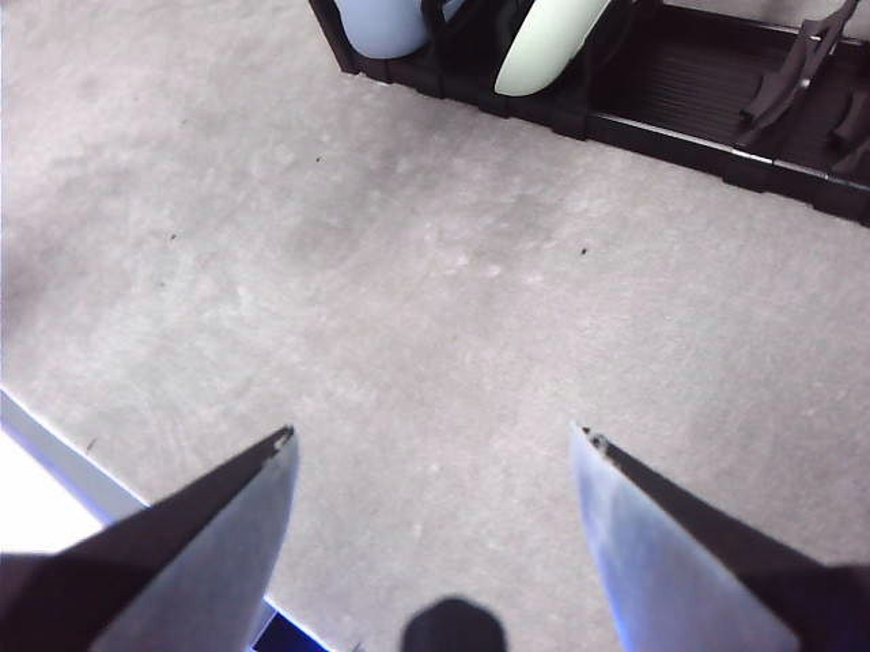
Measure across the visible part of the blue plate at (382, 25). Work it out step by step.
Actual size ≈ 5.5 cm
Edge pixels: (344, 29), (426, 29)
Apparent size = 426 - 344 = 82 px
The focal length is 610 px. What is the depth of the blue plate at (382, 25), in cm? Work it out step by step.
Depth = focal length · actual size / apparent size = 610 · 5.5 / 82 = 40.9 cm
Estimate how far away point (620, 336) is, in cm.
33.9
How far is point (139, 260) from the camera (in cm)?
45.8
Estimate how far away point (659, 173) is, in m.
0.382
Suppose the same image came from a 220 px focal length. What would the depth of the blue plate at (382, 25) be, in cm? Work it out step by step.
Depth = focal length · actual size / apparent size = 220 · 5.5 / 82 = 14.8 cm
